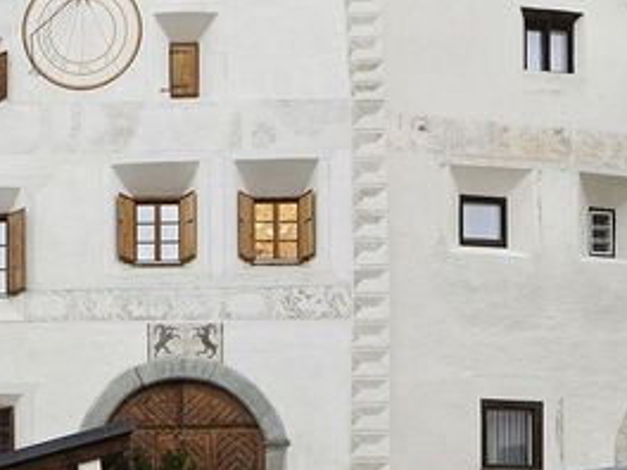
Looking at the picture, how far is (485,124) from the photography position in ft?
72.2

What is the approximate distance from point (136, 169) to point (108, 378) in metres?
2.81

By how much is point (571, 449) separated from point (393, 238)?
3.82 metres

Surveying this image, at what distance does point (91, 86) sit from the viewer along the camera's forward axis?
21.1m

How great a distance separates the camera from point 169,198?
70.1 ft

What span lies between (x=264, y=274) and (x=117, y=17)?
400 centimetres

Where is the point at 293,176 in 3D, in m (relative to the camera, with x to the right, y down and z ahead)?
(-0.27, -0.78, 21.21)

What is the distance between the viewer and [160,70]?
69.4 feet

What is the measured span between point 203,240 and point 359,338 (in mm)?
2441

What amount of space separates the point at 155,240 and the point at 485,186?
15.4 ft

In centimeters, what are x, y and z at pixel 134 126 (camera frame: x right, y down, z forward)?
(-240, -145, 2102)

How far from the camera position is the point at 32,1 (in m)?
21.1

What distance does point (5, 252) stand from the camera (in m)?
21.2

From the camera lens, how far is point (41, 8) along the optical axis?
21.1 m

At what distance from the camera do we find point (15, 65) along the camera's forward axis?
69.1 ft

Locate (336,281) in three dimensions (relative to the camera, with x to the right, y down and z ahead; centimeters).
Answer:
(29, 61, 2091)

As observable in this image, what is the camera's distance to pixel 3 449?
2086 centimetres

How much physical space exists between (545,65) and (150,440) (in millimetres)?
7699
